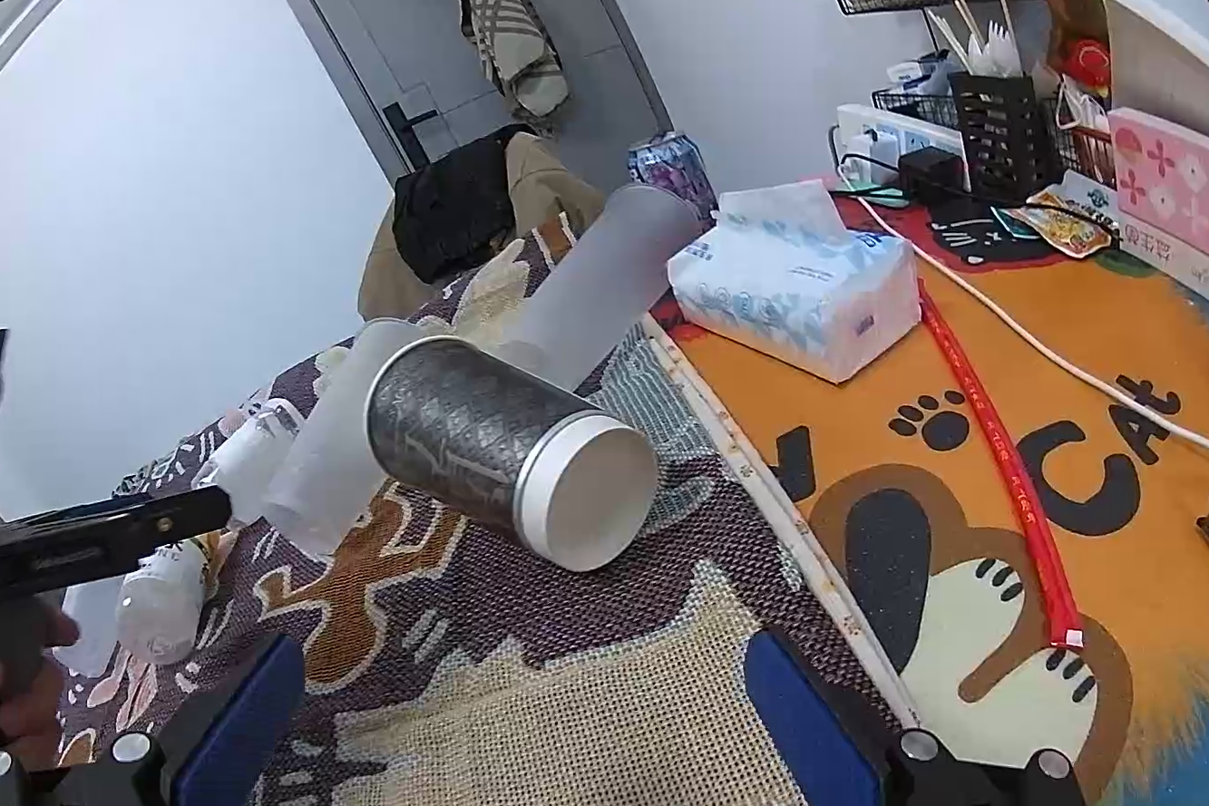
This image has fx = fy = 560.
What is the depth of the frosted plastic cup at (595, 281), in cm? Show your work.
Real size ≈ 6.8 cm
Opposite edges: (566, 257), (640, 317)
Apparent size = sqrt((640 - 566)^2 + (317 - 257)^2) = 95 px
Depth = focal length * real size / apparent size = 560 * 6.8 / 95 = 40.1 cm
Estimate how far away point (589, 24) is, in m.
1.329
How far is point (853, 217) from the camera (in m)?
0.406
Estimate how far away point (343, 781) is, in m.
0.197
